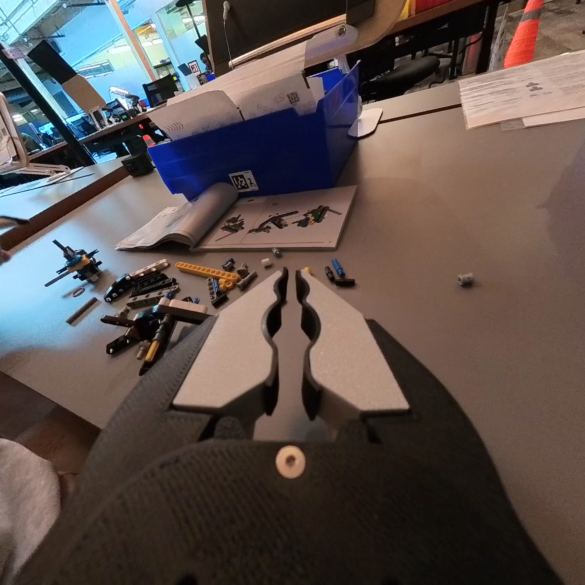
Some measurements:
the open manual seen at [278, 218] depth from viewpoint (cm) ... 31.1
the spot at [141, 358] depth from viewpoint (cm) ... 20.5
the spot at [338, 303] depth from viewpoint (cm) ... 10.3
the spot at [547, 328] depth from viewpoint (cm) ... 14.0
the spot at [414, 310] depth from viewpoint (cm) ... 17.2
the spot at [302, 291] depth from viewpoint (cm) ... 12.6
